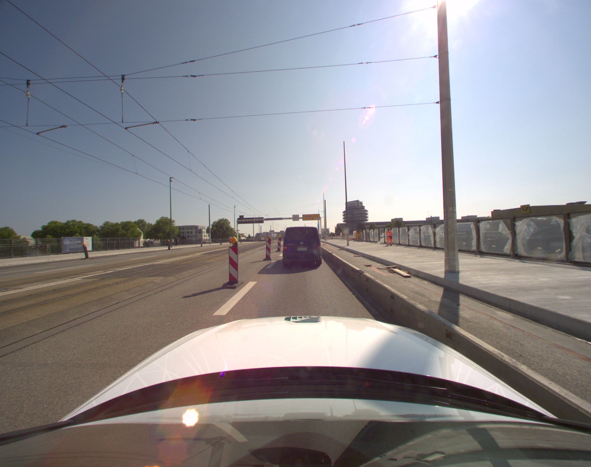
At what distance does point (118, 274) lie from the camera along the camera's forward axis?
8144 millimetres

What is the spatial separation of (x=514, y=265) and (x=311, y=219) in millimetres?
66576

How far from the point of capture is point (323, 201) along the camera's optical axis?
188 feet

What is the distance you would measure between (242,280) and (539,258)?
1182 cm

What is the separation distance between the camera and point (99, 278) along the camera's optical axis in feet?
24.8

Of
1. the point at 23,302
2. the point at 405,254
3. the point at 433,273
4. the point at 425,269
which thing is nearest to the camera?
the point at 23,302

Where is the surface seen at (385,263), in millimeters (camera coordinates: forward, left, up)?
(11564, -4505, -1593)

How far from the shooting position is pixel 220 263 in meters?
11.8

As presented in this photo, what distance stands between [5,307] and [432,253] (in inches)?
641

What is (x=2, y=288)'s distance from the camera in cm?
647

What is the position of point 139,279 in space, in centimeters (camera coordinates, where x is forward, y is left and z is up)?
(700, 506, -149)

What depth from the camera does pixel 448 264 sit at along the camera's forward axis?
753 cm

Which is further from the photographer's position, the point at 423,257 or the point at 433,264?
the point at 423,257

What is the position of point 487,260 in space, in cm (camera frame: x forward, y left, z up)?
(940, -798, -119)

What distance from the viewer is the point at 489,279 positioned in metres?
6.25

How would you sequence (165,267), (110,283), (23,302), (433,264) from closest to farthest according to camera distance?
(23,302) < (110,283) < (433,264) < (165,267)

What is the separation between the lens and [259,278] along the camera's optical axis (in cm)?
792

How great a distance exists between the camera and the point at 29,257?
22211 millimetres

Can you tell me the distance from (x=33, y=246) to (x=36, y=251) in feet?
2.05

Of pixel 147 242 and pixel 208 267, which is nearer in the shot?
pixel 208 267

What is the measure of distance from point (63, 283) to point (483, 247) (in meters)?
17.7

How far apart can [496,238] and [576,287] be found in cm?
728

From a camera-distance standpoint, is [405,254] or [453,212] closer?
[453,212]
